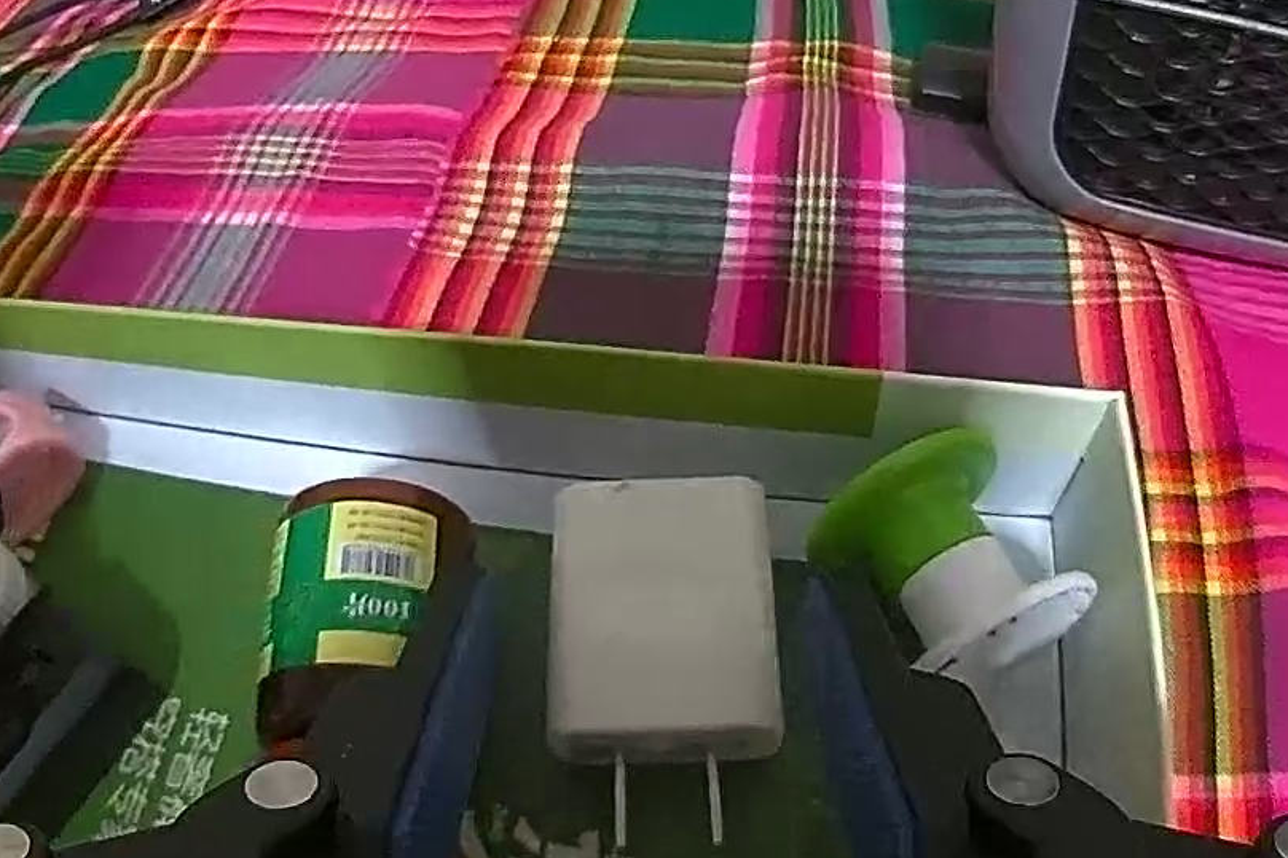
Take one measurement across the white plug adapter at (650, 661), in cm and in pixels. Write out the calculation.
Actual span ≈ 3.2 cm
Endpoints: (547, 665), (778, 657)
Apparent span = √((778 - 547)² + (665 - 657)²) = 231 px
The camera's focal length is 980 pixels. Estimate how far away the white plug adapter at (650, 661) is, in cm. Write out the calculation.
Distance = focal length · actual span / apparent span = 980 · 3.2 / 231 = 13.6 cm
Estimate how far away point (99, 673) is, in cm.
13.1
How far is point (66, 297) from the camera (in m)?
0.212
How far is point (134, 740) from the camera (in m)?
0.140
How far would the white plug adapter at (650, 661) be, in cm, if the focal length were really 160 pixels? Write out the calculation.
Distance = focal length · actual span / apparent span = 160 · 3.2 / 231 = 2.2 cm
